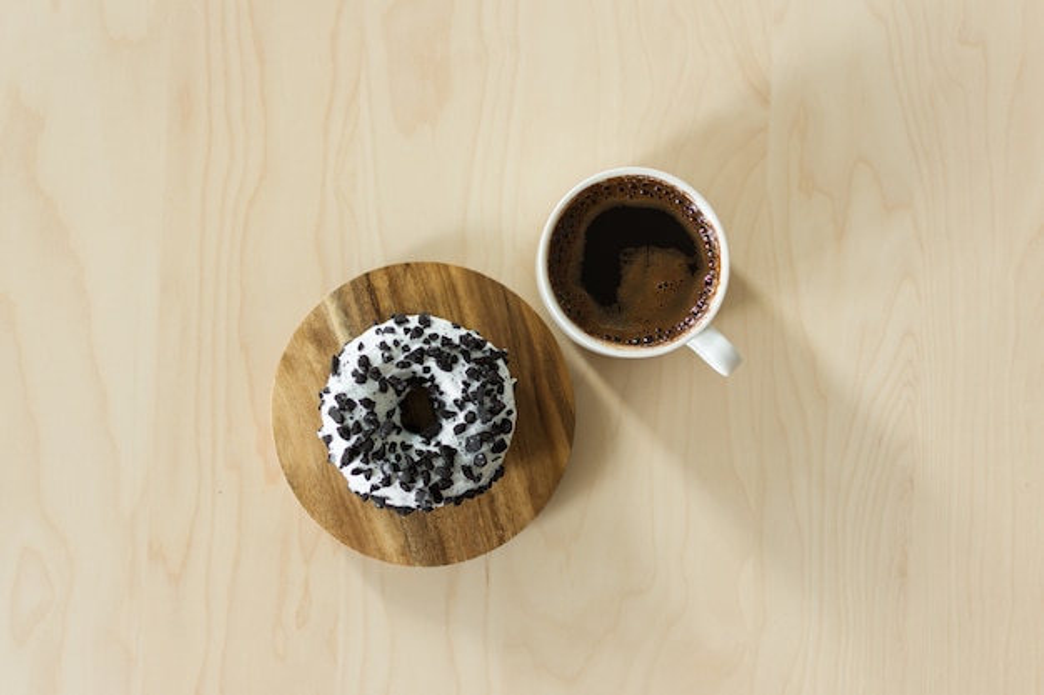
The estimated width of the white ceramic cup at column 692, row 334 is 0.078 metres.
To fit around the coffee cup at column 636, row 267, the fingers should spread 0.084 metres.
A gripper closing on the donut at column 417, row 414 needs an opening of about 0.082 metres.
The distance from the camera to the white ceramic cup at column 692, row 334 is 0.623 metres.
